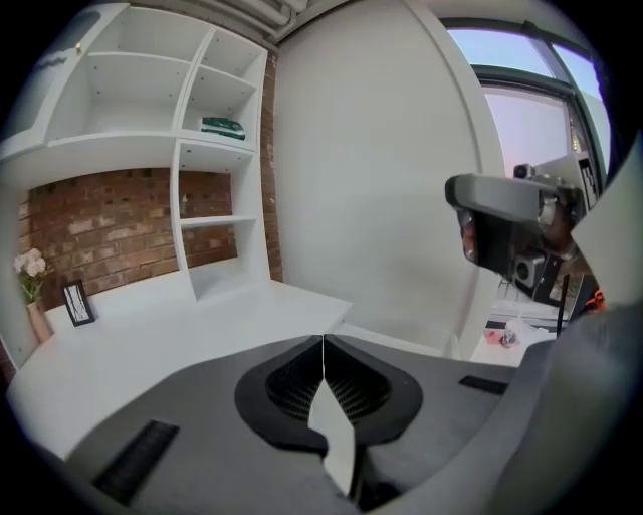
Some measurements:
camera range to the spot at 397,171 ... 535 millimetres
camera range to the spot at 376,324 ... 735 millimetres
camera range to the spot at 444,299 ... 525 millimetres
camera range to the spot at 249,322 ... 336 millimetres
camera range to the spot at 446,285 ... 513 millimetres
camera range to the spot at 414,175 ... 501 millimetres
